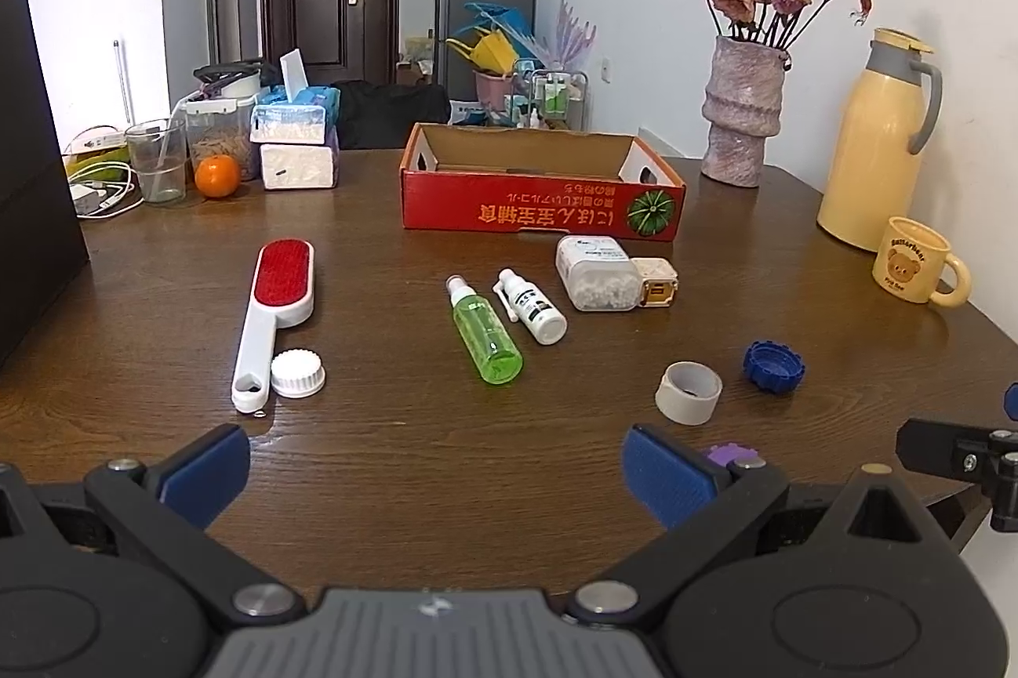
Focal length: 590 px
Prompt: Between the yellow thermos at [876, 145] and the image centre, which has the smaller pixel x-coordinate, the centre or the object?
Response: the centre

Prompt: To check whether a tray fits between them, you run a ruler from the small white bottle at [532, 306] toward the bear mug at [916, 264]. Which way in the picture does it point, right or left?
Response: right

Prompt: From the camera's spot, on which side of the small white bottle at [532, 306] should I tell someone to look for the yellow thermos at [876, 145], left or right?
Response: right

Prompt: Is the right half of the image free of the bear mug at [916, 264]?
Response: no

